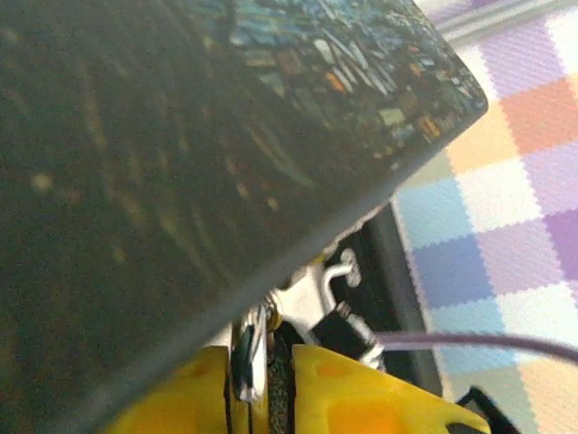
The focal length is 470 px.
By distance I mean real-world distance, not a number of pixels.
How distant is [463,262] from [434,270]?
0.137 feet

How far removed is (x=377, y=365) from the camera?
467 mm

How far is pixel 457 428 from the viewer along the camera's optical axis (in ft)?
0.211

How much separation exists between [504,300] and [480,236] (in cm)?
9.1

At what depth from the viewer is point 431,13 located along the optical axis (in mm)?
677

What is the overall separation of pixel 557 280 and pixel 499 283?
0.223 feet

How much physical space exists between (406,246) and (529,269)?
16.1 cm

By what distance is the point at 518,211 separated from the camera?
0.662 metres

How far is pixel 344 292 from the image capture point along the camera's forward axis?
49.0 cm

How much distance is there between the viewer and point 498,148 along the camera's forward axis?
0.680 meters

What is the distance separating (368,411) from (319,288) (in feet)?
1.310

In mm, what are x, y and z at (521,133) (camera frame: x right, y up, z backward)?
(325, 118, -672)

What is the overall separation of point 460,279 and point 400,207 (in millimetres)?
131

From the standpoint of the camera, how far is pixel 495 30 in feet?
2.267

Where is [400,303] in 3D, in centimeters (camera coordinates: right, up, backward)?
(11.1, -8.6, -48.2)

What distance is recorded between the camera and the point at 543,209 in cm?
65.1

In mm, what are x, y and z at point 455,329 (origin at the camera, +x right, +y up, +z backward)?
(229, -154, -667)

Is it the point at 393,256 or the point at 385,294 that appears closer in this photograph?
the point at 385,294

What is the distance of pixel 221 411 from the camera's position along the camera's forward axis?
0.068m

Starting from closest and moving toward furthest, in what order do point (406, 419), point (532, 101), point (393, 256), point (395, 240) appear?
point (406, 419) < point (393, 256) < point (395, 240) < point (532, 101)

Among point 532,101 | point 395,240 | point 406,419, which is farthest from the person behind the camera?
point 532,101

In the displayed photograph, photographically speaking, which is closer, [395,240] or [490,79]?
[395,240]

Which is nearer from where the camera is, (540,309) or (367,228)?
(367,228)
